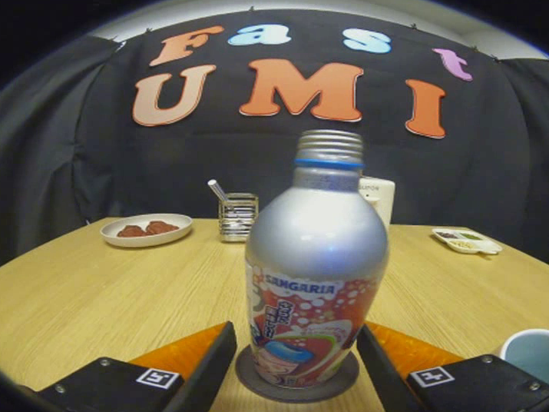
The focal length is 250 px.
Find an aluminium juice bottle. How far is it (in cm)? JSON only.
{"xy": [318, 263], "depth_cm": 9.9}
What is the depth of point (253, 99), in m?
0.62
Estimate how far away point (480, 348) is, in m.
0.17
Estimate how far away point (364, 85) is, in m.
0.60
